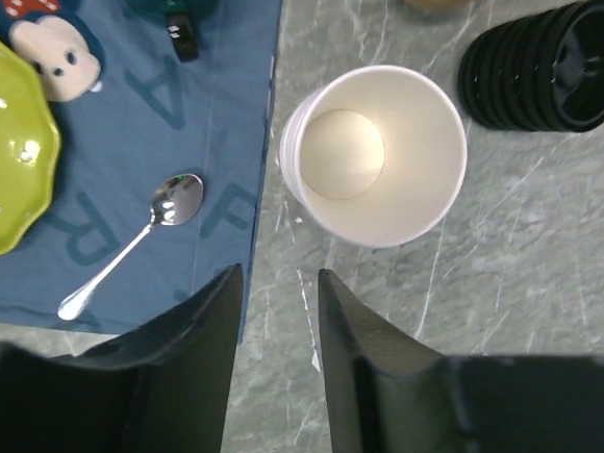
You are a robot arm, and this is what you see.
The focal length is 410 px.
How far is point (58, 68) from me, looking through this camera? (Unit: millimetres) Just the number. 315
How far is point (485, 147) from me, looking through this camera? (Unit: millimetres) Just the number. 388
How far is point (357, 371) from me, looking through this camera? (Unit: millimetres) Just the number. 61
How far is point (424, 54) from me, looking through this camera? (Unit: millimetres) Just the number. 365
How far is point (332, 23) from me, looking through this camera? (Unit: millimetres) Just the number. 349
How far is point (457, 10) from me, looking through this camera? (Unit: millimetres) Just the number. 363
